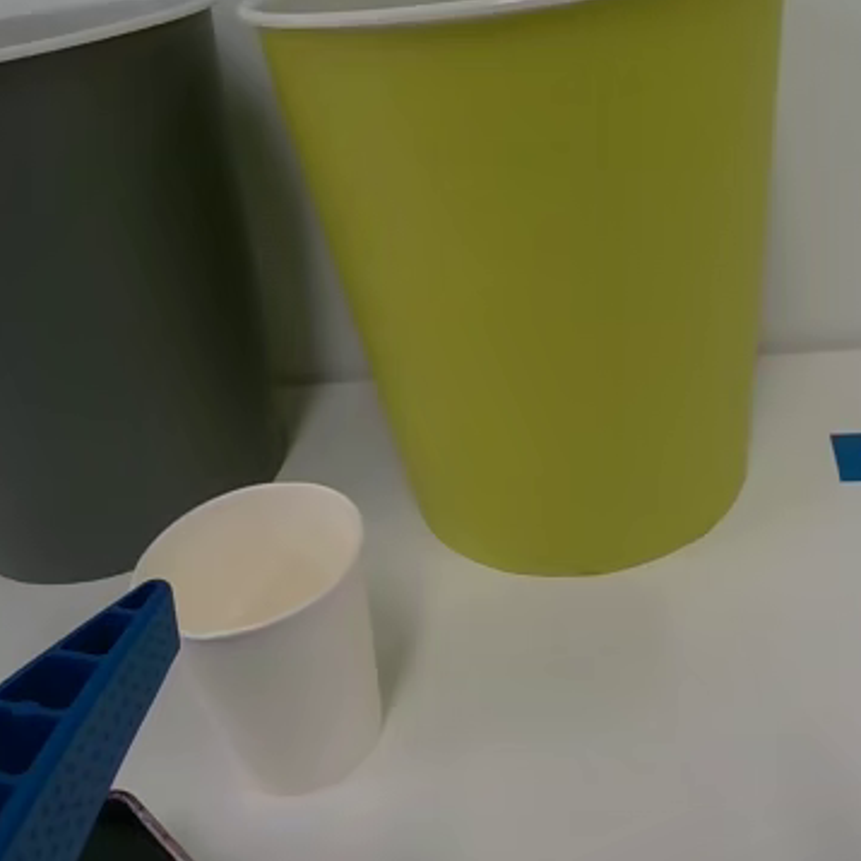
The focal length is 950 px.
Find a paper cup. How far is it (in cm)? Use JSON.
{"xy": [282, 638], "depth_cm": 26.8}
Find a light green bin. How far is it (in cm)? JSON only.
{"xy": [556, 277], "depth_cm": 31.8}
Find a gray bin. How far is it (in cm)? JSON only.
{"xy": [87, 301], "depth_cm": 36.9}
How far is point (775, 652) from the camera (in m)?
0.337
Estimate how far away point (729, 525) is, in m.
0.403
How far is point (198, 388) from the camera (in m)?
0.420
